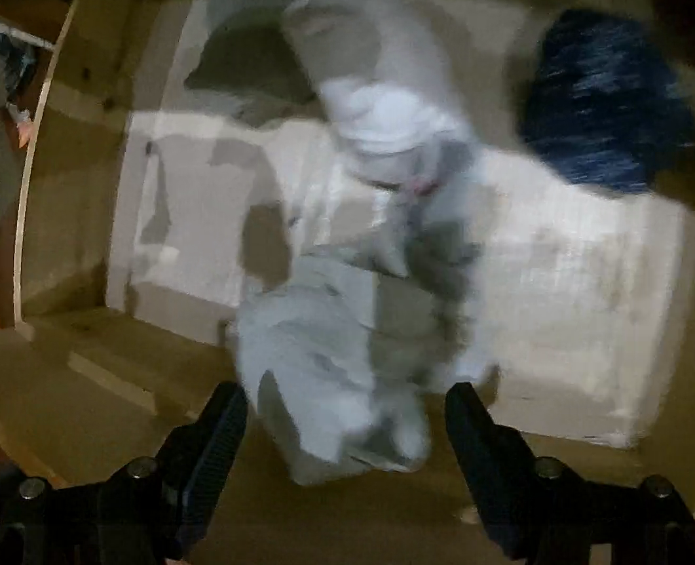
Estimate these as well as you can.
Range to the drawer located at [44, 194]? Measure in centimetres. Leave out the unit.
17.7
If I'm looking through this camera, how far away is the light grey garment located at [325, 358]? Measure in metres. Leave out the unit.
0.131
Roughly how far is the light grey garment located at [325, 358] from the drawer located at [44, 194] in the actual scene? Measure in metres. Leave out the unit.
0.186
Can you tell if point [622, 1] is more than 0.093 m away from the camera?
yep
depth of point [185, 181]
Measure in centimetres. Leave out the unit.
22.0
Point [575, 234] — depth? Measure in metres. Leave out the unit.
0.172
